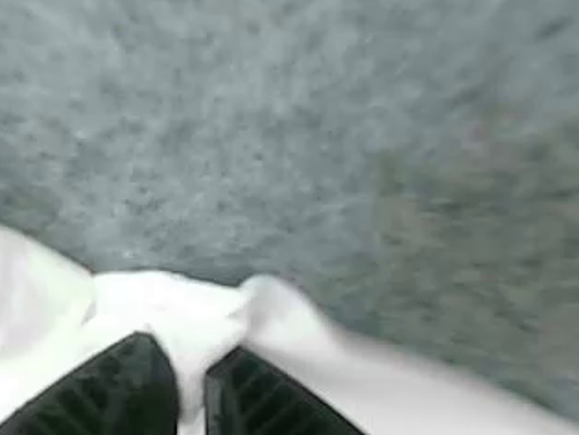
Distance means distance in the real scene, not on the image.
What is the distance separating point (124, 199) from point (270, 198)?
0.021 metres

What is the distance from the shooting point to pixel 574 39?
96 mm

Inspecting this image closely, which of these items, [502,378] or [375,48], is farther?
[502,378]

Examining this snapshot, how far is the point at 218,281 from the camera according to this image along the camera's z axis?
0.122 meters

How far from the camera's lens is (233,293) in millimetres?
122

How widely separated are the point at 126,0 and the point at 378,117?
3.3 cm

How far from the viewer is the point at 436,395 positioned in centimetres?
13.0

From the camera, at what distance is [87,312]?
0.126m

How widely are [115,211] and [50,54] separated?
2.5cm

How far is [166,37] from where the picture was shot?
0.100 m

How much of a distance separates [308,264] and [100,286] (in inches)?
1.25

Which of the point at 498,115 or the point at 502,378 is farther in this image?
the point at 502,378

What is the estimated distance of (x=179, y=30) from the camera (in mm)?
99

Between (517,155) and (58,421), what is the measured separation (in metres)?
0.066

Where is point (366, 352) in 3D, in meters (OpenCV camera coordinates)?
(0.011, 0.020, 0.126)

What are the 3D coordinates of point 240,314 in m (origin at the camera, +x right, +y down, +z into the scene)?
(-0.007, 0.014, 0.122)

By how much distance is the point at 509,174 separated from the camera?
0.353 feet

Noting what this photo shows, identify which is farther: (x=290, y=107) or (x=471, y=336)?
(x=471, y=336)

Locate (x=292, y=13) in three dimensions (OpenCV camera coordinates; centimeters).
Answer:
(0.0, -2.3, 9.7)

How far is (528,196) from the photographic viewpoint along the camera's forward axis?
109 millimetres

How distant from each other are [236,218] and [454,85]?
0.034m
